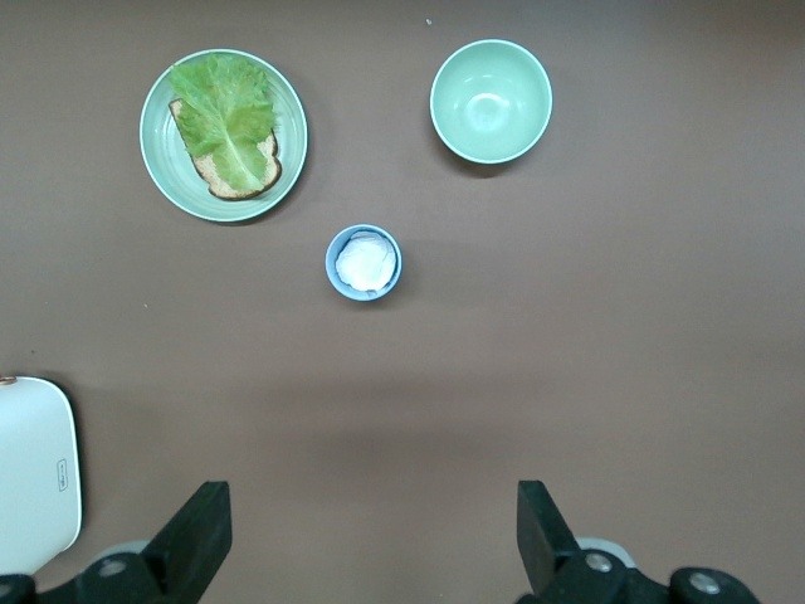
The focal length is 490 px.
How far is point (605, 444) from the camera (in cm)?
62.5
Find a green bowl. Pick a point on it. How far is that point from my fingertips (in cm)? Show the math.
Where the fingertips would meet: pixel (375, 491), depth ~ 16.4 cm
Green bowl: pixel (491, 93), depth ~ 57.5 cm
Forward = object depth - fingertip depth = 57.5 - 16.4 = 41.1 cm
Right of the fingertips ~ 11.1 cm
Down from the fingertips ~ -31.6 cm
Distance = sqrt(forward**2 + right**2 + down**2) = sqrt(41.1**2 + 11.1**2 + (-31.6)**2) = 53.0 cm
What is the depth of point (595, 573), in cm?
9.9
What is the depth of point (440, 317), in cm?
61.4
